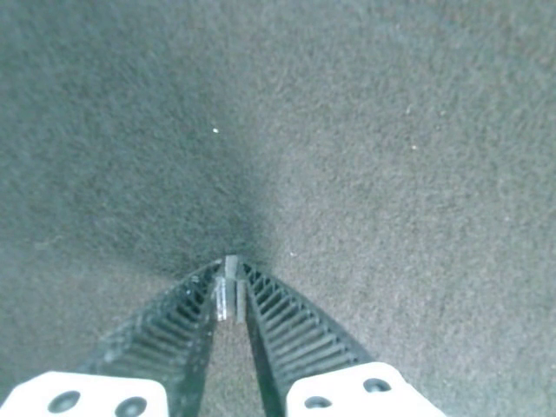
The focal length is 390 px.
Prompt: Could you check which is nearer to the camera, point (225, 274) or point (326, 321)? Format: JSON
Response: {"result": "point (326, 321)"}

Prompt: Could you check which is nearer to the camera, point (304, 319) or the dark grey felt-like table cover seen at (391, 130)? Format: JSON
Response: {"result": "point (304, 319)"}

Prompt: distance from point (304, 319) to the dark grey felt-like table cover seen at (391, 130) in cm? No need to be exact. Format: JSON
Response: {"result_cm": 7}

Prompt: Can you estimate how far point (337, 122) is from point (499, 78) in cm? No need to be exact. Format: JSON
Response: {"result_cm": 5}

